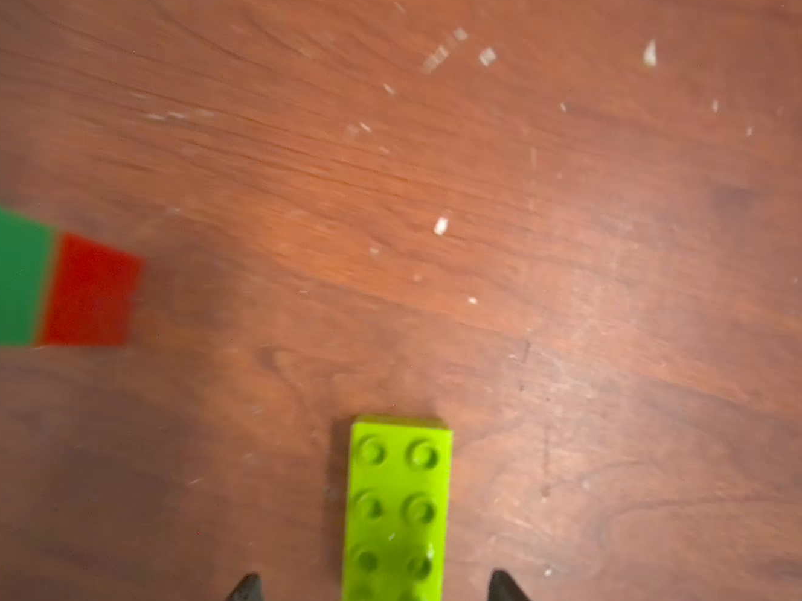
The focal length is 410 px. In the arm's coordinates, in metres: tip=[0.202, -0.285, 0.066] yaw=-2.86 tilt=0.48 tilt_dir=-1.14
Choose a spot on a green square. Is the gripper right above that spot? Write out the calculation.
Green square: pixel (401, 450)
Where the gripper would land: (387, 529)
Error right in the picture ≈ 0.004 m
Error up in the picture ≈ 0.023 m
Picture right, in the arm's axes = (cos(yaw), sin(yaw)) = (cos(-2.86), sin(-2.86)) = (-0.961, -0.278)
Picture up, in the arm's axes = (-sin(yaw), cos(yaw)) = (0.278, -0.961)
Move = error right · picture right + error up · picture up = 0.004 · (-0.961, -0.278) + 0.023 · (0.278, -0.961) = (0.003, -0.023) m
Goal = tip + move = (0.202, -0.285) + (0.003, -0.023) = (0.205, -0.308) m
Distance to move = √(0.003² + (-0.023)²) = 0.023 m
Lined up (within 0.02 m)? 0.023 ≥ 0.02, so no
